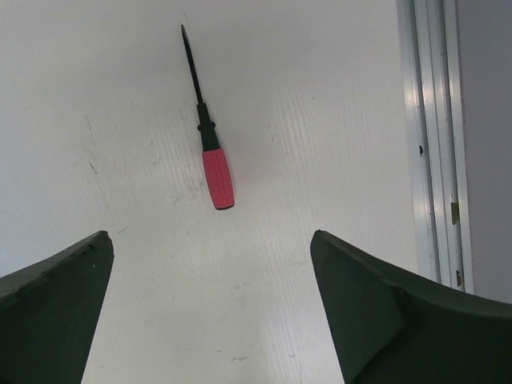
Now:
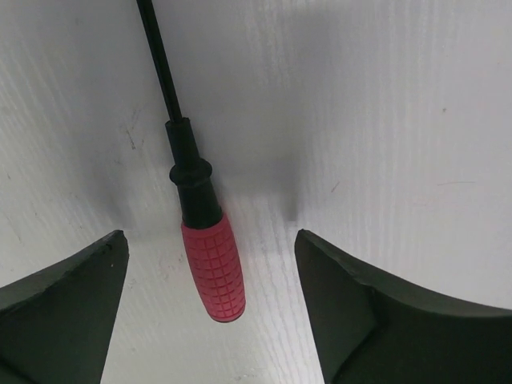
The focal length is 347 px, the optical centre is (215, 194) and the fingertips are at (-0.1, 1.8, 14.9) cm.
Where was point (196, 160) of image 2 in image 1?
[209, 122]
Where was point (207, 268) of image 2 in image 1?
[214, 172]
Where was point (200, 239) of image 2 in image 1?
[210, 154]
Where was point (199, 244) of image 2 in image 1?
[210, 157]
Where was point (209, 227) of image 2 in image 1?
[215, 149]
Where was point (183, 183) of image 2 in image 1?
[203, 129]
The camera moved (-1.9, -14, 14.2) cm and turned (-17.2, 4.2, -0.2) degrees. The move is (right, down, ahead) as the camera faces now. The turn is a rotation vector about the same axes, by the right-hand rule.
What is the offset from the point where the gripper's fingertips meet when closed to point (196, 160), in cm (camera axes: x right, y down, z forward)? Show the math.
In image 1: (209, 122)
Lens distortion: small
With the camera's turn undone = (209, 122) rotated by (17.2, -4.2, 0.2) degrees = (182, 2)
Parallax in y = 2 − 160 = -158 px
Pixels from centre = 2 − 194 = -192 px
Depth = (focal length × move down − pixels from centre × move ahead) ÷ parallax = (347 × (-14) − (-192) × 14.2) ÷ (-158) = (-4858 − (-2726.4)) ÷ (-158) = -2131.6 ÷ (-158) = 13.5 cm
Right of the camera = (x − centre x) × depth ÷ focal length = (196 − 215) × 13.5 ÷ 347 = -0.7 cm
Down from the camera = (y − centre y) × depth ÷ focal length = (160 − 194) × 13.5 ÷ 347 = -1.3 cm
From the fingertips = (right, down, depth) − fingertips = (-0.7, -1.3, 13.5) − (-0.1, 1.8, 14.9) = (-0.6, -3.1, -1.4) cm
Would the fingertips close on that exact spot? no
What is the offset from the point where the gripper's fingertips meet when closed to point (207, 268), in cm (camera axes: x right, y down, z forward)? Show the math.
In image 1: (214, 172)
Lens distortion: small
With the camera's turn undone = (214, 172) rotated by (17.2, -4.2, 0.2) degrees = (188, 62)
Parallax in y = 62 − 268 = -206 px
Pixels from centre = 62 − 194 = -132 px
Depth = (focal length × move down − pixels from centre × move ahead) ÷ parallax = (347 × (-14) − (-132) × 14.2) ÷ (-206) = (-4858 − (-1874.4)) ÷ (-206) = -2983.6 ÷ (-206) = 14.5 cm
Right of the camera = (x − centre x) × depth ÷ focal length = (207 − 215) × 14.5 ÷ 347 = -0.3 cm
Down from the camera = (y − centre y) × depth ÷ focal length = (268 − 194) × 14.5 ÷ 347 = 3.1 cm
From the fingertips = (right, down, depth) − fingertips = (-0.3, 3.1, 14.5) − (-0.1, 1.8, 14.9) = (-0.2, 1.3, -0.4) cm
Would the fingertips close on that exact spot? yes
